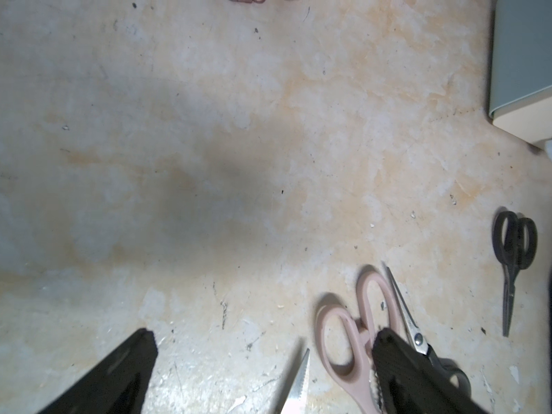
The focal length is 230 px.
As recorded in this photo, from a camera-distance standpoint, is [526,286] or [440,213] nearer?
[440,213]

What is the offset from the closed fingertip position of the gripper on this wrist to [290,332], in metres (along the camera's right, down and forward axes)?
(0.012, 0.034, 0.071)

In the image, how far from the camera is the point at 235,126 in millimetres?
165

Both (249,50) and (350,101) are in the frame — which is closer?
(249,50)

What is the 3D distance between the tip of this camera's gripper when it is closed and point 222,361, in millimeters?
77

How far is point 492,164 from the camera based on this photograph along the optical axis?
0.249m

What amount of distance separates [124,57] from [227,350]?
0.621 feet

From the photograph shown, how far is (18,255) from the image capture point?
0.122 metres

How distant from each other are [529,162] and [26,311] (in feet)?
1.509

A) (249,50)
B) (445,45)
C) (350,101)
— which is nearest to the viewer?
(249,50)

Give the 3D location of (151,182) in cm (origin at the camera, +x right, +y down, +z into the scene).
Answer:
(-7.9, -1.4, 14.5)

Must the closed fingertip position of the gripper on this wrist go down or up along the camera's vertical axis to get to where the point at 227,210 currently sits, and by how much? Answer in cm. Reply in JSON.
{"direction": "up", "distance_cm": 4.8}

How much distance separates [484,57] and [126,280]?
394 millimetres

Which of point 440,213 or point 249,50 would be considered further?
point 440,213

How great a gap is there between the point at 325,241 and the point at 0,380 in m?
0.200

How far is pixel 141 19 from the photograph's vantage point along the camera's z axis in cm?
15.1

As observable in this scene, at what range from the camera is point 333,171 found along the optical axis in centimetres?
18.8

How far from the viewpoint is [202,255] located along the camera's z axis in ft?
0.496

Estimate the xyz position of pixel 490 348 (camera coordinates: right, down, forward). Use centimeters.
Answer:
(20.7, 12.8, 22.6)

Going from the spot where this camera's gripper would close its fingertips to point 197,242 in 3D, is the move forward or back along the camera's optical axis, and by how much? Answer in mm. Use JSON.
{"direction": "forward", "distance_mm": 56}

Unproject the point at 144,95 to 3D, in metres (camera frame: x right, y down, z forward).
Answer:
(-0.085, -0.067, 0.148)

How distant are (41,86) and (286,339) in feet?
0.700

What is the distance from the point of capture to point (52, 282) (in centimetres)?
12.5

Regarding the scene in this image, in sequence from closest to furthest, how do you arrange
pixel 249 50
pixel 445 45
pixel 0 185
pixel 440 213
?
pixel 0 185, pixel 249 50, pixel 440 213, pixel 445 45

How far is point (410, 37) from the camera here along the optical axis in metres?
0.226

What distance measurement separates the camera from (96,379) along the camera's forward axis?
0.215 feet
